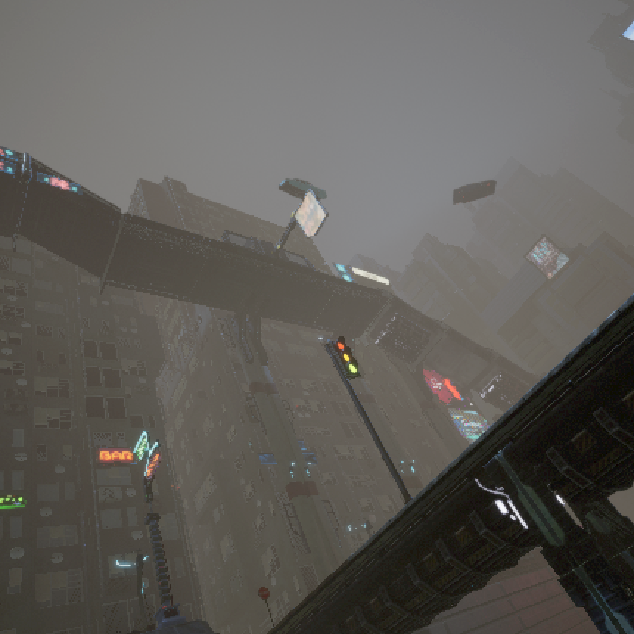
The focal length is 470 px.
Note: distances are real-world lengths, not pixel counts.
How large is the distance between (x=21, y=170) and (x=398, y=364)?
36.6m

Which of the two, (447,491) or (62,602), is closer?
(447,491)

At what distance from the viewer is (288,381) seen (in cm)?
5043

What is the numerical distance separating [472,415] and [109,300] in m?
47.5

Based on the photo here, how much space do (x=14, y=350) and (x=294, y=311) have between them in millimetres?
21218

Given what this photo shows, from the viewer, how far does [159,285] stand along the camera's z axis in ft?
119

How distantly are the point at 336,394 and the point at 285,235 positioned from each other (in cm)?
2116

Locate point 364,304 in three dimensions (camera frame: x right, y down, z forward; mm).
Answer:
(4697, -970, 45416)

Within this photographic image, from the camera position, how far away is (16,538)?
81.8 feet

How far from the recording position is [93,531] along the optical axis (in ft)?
88.8

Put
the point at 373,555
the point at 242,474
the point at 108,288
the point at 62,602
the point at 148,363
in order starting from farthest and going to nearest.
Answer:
1. the point at 108,288
2. the point at 148,363
3. the point at 242,474
4. the point at 62,602
5. the point at 373,555

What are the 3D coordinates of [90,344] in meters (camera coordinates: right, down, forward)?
(-17.98, 2.43, 38.81)

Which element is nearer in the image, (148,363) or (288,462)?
(288,462)

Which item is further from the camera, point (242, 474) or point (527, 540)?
point (242, 474)

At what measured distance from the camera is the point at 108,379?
36811 mm

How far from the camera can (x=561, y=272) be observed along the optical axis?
237ft

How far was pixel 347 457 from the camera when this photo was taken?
45.5 meters

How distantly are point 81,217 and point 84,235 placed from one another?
118cm

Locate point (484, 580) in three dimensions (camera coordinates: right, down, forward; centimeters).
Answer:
(482, 758, 1253)

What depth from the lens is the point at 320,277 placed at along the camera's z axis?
42241 millimetres

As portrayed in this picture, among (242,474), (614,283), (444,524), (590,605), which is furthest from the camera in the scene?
(614,283)

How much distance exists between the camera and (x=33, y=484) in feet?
95.5

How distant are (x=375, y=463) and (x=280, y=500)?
14.2 meters
